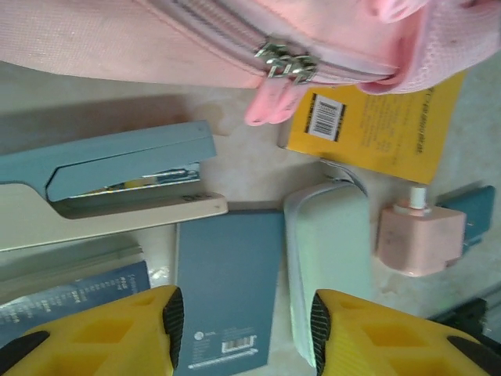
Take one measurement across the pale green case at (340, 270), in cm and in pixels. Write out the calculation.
Actual size ≈ 7.7 cm
Endpoints: (288, 274), (371, 269)
Apparent size = √((371 - 288)² + (274 - 269)²) = 83 px
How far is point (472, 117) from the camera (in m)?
0.392
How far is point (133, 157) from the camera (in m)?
0.185
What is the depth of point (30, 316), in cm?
18.9
